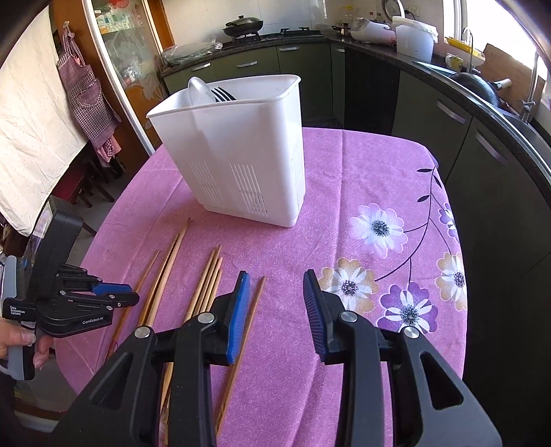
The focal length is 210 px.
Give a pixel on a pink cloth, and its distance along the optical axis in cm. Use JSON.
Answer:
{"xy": [344, 193], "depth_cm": 26.9}

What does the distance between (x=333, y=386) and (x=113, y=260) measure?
0.347m

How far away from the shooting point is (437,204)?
235 millimetres

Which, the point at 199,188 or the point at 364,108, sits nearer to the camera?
the point at 199,188

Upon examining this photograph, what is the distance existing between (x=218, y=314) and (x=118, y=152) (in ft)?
5.076

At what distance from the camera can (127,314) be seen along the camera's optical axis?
0.213m

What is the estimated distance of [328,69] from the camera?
1.263 metres

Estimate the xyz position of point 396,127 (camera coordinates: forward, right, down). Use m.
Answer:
(0.758, 0.553, -0.445)

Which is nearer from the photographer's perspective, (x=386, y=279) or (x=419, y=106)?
(x=386, y=279)

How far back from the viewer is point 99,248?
0.288 metres

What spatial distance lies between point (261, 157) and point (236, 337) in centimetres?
13.5

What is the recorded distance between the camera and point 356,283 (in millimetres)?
201

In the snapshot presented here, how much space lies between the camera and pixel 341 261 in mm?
216

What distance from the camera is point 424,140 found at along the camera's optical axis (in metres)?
0.591

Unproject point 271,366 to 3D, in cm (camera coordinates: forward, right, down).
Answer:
(16.7, -0.2, 13.0)

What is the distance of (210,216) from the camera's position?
28.4cm

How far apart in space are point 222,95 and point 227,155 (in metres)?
0.069

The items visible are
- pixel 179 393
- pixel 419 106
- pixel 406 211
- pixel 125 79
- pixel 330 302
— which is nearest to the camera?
pixel 179 393
